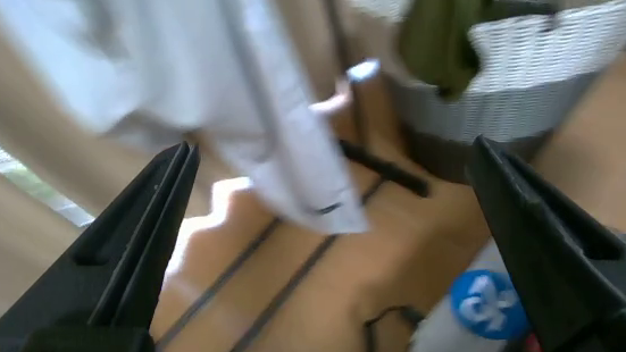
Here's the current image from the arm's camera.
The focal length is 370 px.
Depth comparison of the point at (201, 225) and the point at (302, 344): the farther is the point at (201, 225).
The distance between the lens and the point at (72, 211) is 697 millimeters.
A string stretched from the point at (369, 298) to the point at (201, 225) would measure 489 millimeters.
Of the point at (389, 252) and the point at (60, 243), the camera is farther from the point at (389, 252).
The point at (322, 346) sits 787 millimeters from the camera.
The direct distance between the point at (389, 252) and the point at (322, 346) works out to 263 millimeters.
The estimated depth of the point at (369, 298) from the camera is 835 millimeters.
Measured in 3D, the distance from the point at (302, 344) to the point at (72, 211) is 538 millimeters.
